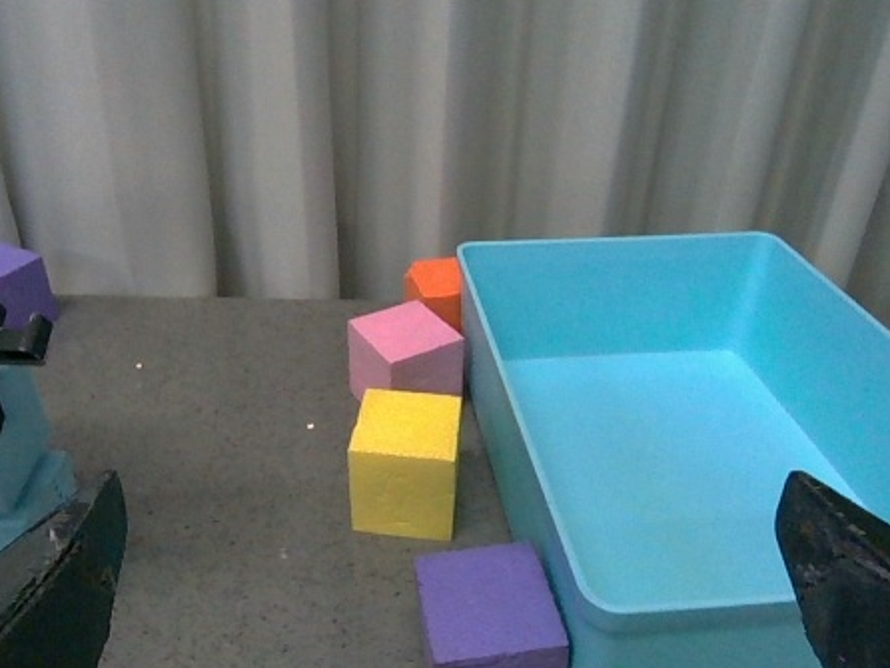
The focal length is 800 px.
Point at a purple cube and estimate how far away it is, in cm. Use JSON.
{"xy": [495, 639], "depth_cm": 33.7}
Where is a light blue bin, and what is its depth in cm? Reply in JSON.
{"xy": [655, 375], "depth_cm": 60.2}
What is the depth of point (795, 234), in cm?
70.5
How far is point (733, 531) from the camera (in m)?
0.47
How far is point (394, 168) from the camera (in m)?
0.69
